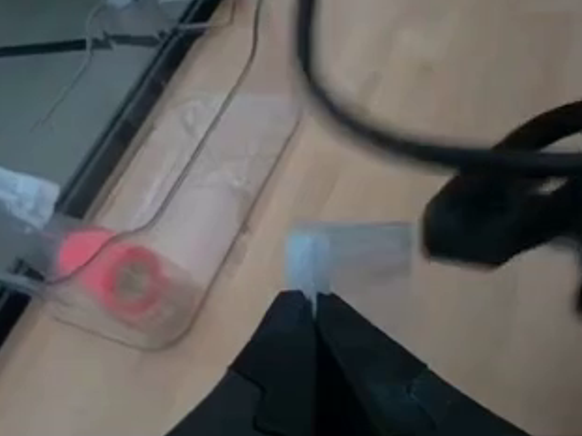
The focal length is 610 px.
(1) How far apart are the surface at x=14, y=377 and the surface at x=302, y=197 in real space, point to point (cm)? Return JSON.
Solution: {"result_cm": 24.4}
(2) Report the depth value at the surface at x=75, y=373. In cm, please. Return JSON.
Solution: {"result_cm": 40.6}
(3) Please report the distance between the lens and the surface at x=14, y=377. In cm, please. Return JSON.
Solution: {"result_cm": 42.4}
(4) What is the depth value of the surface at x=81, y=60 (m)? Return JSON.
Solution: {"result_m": 2.337}
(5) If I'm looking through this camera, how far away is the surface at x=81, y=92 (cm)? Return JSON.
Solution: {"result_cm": 219.5}
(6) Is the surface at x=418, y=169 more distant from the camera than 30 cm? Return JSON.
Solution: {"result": true}
